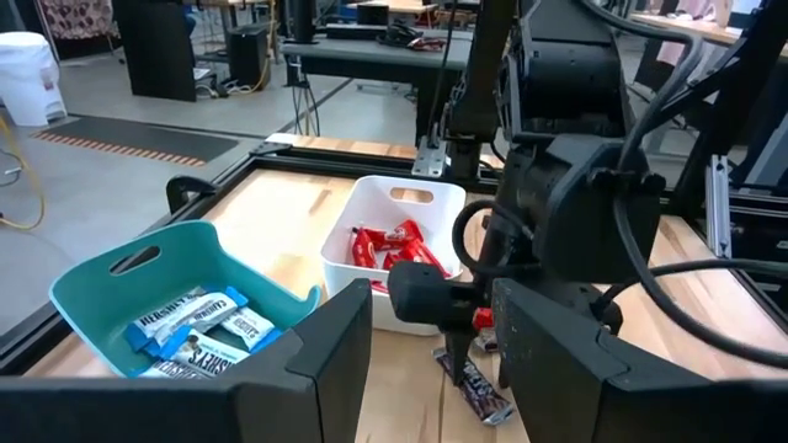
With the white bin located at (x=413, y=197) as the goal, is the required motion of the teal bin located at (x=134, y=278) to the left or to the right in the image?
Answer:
right
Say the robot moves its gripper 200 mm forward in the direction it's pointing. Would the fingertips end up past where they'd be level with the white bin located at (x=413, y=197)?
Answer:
nope
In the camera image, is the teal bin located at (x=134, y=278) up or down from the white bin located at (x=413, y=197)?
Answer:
down
